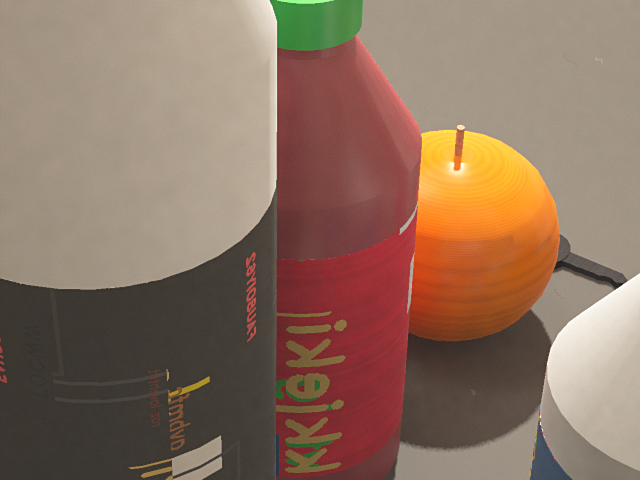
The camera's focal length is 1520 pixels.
Q: Need to know the nearer one: the spot at (x=281, y=363) or the spot at (x=543, y=241).
A: The spot at (x=281, y=363).
Q: Looking at this photo, would you say the spot at (x=522, y=237) is nearer to the camera than the spot at (x=371, y=152)? Return a boolean.
A: False
Q: What distance separates the spot at (x=4, y=314) from the camera in cm?
A: 30 centimetres.
Q: Give me the range from the camera to the spot at (x=333, y=194). Measure in cm.
A: 38 centimetres.
